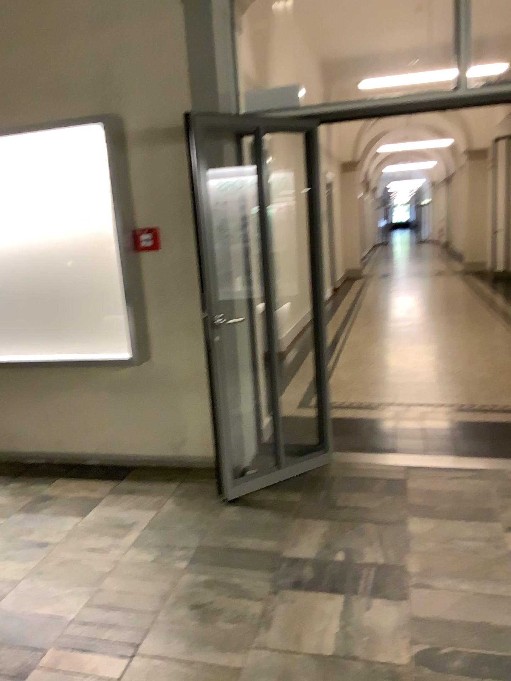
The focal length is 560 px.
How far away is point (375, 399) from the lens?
487 cm

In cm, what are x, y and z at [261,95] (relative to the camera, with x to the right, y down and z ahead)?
(4, -146, 347)

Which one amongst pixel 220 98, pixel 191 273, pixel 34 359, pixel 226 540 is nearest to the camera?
pixel 226 540

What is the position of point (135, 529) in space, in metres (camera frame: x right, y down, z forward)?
(-0.63, 1.05, 3.01)

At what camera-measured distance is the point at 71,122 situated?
11.3 ft

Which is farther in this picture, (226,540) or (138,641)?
(226,540)

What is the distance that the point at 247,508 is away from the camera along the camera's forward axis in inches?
125

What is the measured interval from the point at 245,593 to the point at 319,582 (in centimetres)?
33

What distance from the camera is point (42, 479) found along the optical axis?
3738 millimetres

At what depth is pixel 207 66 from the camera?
3188 millimetres

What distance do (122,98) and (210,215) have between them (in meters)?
0.86

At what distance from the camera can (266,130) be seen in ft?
10.3

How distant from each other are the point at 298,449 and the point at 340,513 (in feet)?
2.53

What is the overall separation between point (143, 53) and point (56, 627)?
299 centimetres

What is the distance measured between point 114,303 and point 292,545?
1829 millimetres

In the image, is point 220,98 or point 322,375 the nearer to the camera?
point 220,98

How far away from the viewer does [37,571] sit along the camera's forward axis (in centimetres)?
269

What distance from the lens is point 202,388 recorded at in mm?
3611

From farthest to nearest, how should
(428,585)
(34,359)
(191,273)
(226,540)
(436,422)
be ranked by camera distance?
(436,422) → (34,359) → (191,273) → (226,540) → (428,585)

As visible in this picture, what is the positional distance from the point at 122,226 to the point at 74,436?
1.50 meters

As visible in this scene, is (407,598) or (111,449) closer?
(407,598)

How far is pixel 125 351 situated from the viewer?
360 centimetres

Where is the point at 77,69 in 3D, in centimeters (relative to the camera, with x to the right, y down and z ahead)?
(-106, -158, 338)
